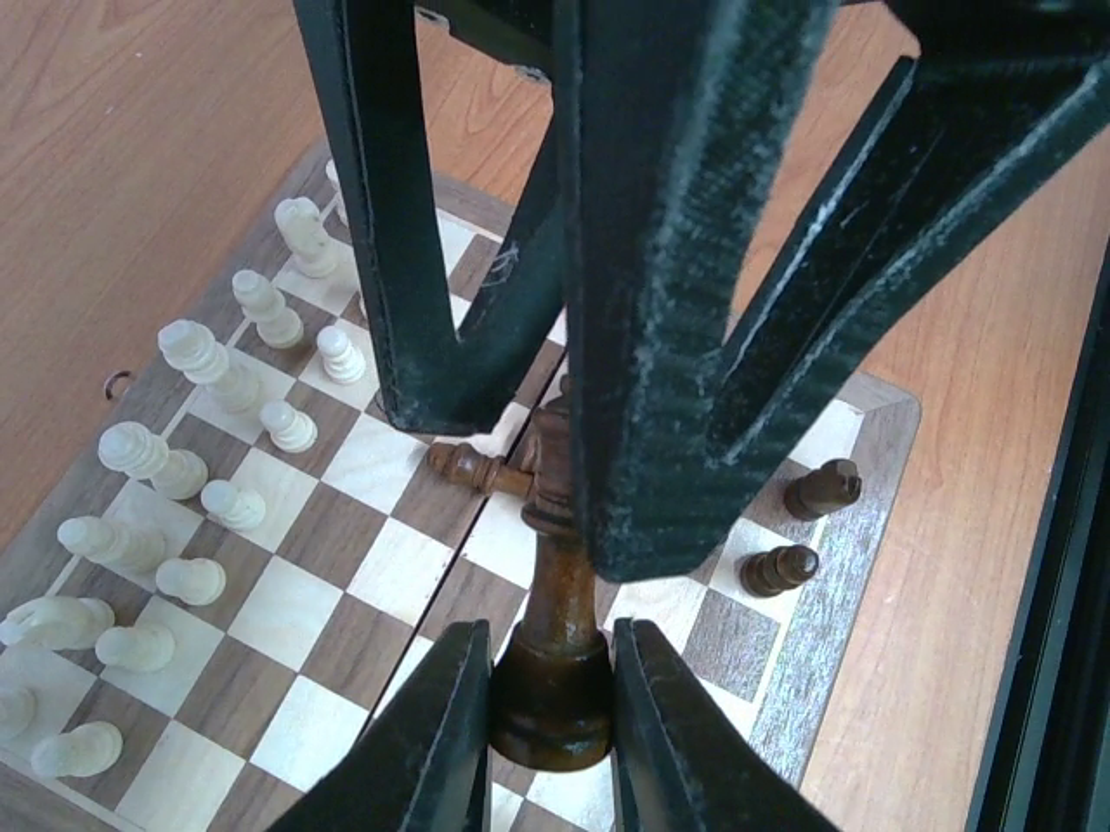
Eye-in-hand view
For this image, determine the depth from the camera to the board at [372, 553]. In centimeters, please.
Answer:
Approximately 24.6 cm.
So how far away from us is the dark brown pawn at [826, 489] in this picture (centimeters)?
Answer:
Approximately 23.7 cm.
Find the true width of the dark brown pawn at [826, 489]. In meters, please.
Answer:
Approximately 0.015 m.
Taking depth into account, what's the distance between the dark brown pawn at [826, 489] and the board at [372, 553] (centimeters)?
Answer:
Approximately 16.3 cm.
